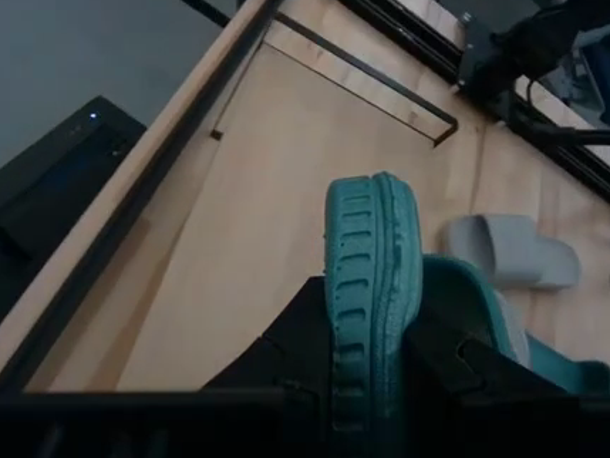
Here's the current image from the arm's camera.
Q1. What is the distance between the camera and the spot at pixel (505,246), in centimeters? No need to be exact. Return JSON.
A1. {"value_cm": 61}

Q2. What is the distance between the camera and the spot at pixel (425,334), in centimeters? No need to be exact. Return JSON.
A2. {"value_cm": 7}

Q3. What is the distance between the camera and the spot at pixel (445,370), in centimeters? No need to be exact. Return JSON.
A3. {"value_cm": 6}

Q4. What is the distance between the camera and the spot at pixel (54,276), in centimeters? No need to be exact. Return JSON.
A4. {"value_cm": 39}

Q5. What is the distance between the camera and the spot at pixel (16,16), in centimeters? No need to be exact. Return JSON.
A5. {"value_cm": 135}

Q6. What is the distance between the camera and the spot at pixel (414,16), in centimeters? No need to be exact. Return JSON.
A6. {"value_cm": 78}

